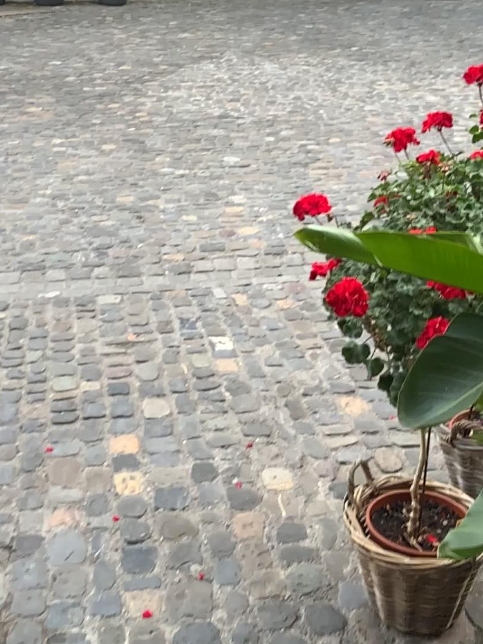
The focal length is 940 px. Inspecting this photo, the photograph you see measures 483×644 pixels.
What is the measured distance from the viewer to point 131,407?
3.11m

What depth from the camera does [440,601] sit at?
209cm

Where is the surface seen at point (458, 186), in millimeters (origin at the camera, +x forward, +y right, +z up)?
(2039, 471, 294)

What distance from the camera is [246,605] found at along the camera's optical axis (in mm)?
2234

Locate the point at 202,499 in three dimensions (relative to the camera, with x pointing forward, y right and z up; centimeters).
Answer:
(262, -11, -49)

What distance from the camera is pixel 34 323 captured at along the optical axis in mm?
3702

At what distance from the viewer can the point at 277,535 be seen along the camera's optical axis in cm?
248

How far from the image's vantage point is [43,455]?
282 cm

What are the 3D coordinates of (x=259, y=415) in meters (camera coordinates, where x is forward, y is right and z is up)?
(3.05, 0.06, -0.30)

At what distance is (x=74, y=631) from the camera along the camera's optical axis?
214cm

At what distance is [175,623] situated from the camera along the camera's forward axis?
7.15 feet

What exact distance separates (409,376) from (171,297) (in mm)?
2578

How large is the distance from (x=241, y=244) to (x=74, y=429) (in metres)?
1.74

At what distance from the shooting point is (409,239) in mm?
1320
